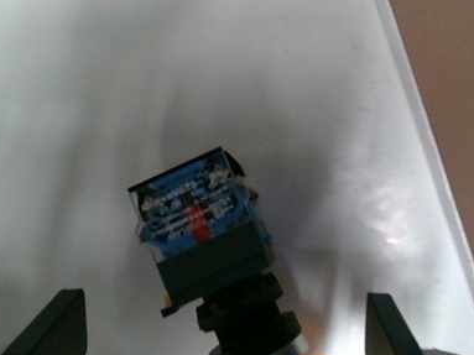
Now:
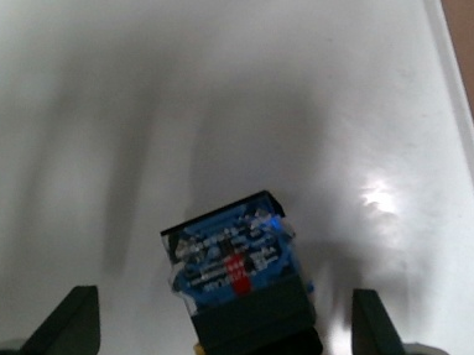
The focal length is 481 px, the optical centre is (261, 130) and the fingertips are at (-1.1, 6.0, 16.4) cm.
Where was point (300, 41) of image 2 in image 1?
[258, 20]
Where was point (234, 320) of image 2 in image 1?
[195, 265]
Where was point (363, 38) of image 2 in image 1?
[314, 15]
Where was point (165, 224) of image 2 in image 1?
[133, 183]
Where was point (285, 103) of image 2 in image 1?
[246, 77]
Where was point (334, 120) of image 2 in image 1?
[291, 92]
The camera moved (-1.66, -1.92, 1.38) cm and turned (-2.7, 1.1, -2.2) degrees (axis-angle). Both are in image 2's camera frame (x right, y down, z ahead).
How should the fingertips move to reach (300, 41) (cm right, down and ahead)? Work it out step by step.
Match in image 1: (258, 20)
Lens distortion: small
With the camera's turn undone = (258, 20) rotated by (2.7, -1.1, 2.2) degrees = (253, -4)
Shift in x = 253 - 300 = -47 px
Pixels from centre = 253 - 261 = -8 px
Depth = (focal length × move right - pixels from centre × move ahead) / shift = (481 × (-1.66) - (-8) × 1.38) / (-47) = (-798.46 - (-11.04)) / (-47) = -787.42 / (-47) = 16.8 cm
Right of the camera = (x - centre x) × depth / focal length = (300 - 261) × 16.8 / 481 = 1.4 cm
Down from the camera = (y - centre y) × depth / focal length = (41 - 130) × 16.8 / 481 = -3.1 cm
Offset = (right, down, depth) - fingertips = (1.4, -3.1, 16.8) - (-1.1, 6.0, 16.4) = (2.5, -9.1, 0.4) cm
Between the fingers? no
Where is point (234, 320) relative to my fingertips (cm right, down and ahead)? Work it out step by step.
Match in image 1: (195, 265)
Lens distortion: small
With the camera's turn undone = (195, 265) rotated by (2.7, -1.1, 2.2) degrees = (182, 238)
Shift in y = 238 - 320 = -82 px
Pixels from centre = 238 - 130 = 108 px
Depth = (focal length × move down - pixels from centre × move ahead) / shift = (481 × (-1.92) - 108 × 1.38) / (-82) = (-923.52 - 149.04) / (-82) = -1072.56 / (-82) = 13.1 cm
Right of the camera = (x - centre x) × depth / focal length = (234 - 261) × 13.1 / 481 = -0.7 cm
Down from the camera = (y - centre y) × depth / focal length = (320 - 130) × 13.1 / 481 = 5.2 cm
Offset = (right, down, depth) - fingertips = (-0.7, 5.2, 13.1) - (-1.1, 6.0, 16.4) = (0.4, -0.8, -3.3) cm
Between the fingers? maybe
